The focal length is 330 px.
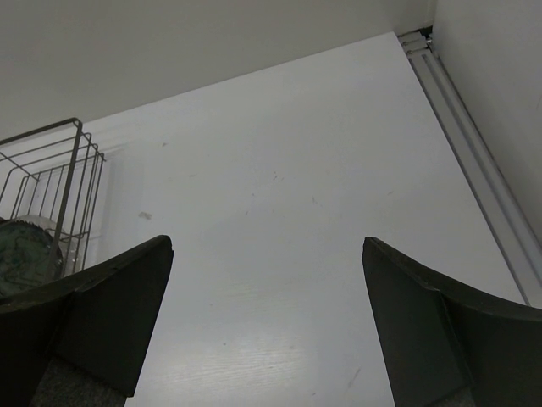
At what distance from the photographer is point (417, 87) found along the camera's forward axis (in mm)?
606

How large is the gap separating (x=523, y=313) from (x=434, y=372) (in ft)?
0.09

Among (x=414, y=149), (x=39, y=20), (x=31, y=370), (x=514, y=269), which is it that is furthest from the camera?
(x=39, y=20)

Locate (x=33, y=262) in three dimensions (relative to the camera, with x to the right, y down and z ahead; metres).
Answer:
(-0.434, 0.109, 0.582)

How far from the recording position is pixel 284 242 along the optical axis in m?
0.53

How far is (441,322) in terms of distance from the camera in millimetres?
77

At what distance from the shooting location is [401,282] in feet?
0.33

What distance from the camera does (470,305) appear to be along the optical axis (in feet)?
0.24

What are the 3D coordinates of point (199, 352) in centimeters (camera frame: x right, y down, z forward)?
(-11.5, 22.0, 48.0)

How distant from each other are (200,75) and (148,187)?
0.28 metres

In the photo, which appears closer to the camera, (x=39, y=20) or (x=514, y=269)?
(x=514, y=269)

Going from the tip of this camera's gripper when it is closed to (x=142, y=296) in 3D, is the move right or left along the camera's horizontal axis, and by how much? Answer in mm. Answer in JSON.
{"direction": "left", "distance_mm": 43}

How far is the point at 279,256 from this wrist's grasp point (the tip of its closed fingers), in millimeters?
376

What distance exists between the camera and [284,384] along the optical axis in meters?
0.43

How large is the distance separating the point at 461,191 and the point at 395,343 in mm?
460

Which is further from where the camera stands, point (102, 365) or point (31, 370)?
point (102, 365)

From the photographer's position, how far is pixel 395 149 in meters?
0.56

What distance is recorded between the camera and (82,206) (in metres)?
0.68

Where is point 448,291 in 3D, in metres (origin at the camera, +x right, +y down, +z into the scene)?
(0.043, 0.023, 0.084)

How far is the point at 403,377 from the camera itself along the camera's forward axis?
0.329ft

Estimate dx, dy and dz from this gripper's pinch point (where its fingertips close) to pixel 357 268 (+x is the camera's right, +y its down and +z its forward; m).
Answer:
(0.121, 0.078, 0.331)

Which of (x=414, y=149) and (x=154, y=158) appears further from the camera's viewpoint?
(x=154, y=158)

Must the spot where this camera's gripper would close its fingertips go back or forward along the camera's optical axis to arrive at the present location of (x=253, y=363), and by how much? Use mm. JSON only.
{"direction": "forward", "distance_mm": 306}

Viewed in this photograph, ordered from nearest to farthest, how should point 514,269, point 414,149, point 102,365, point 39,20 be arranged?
1. point 102,365
2. point 514,269
3. point 414,149
4. point 39,20

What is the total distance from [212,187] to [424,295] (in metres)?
0.56

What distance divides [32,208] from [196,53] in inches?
19.10

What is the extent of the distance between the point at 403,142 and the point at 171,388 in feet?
1.72
